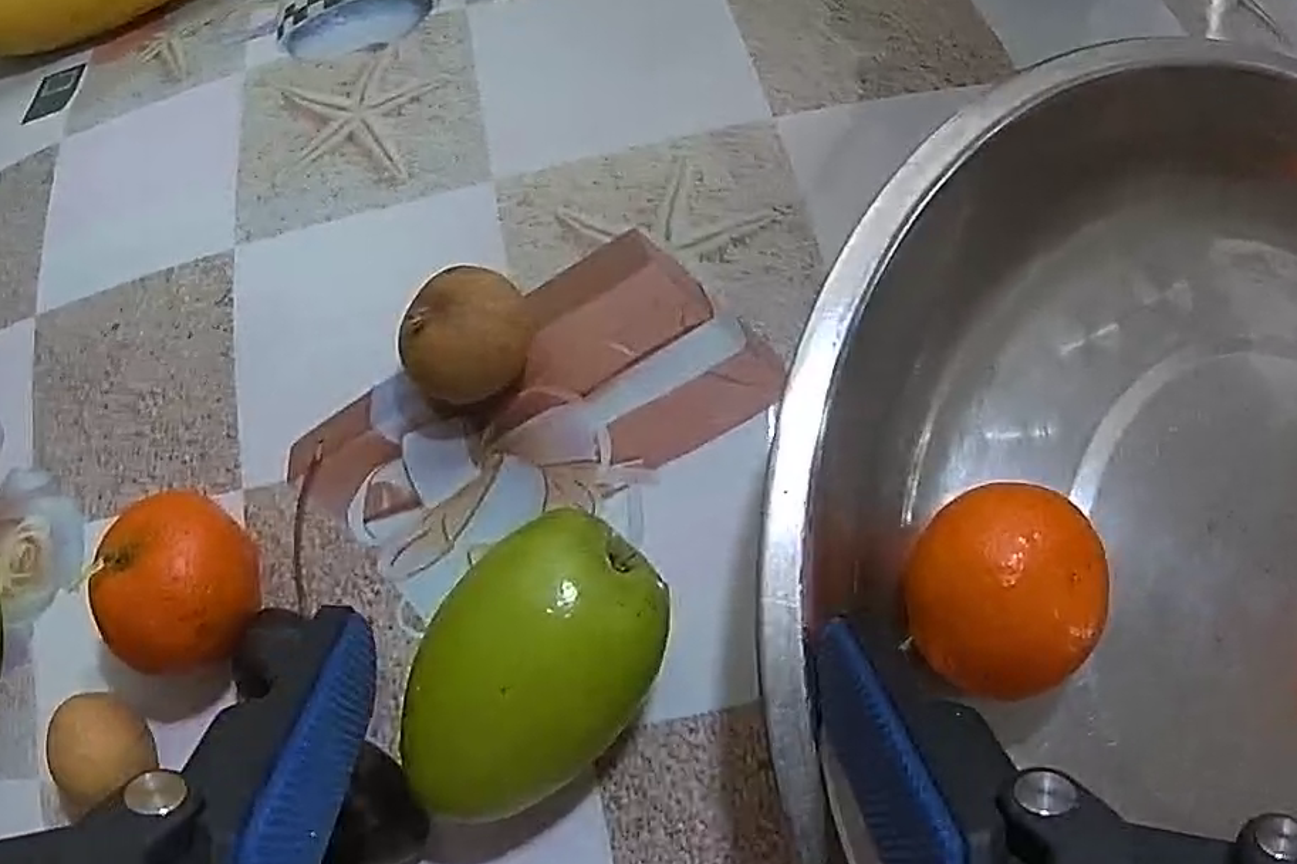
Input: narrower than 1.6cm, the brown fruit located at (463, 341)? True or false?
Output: False.
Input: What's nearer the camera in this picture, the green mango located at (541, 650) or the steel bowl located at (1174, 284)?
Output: The green mango.
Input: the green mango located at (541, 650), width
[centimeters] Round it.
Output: 3cm.
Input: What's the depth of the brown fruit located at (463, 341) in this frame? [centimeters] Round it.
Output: 16cm.
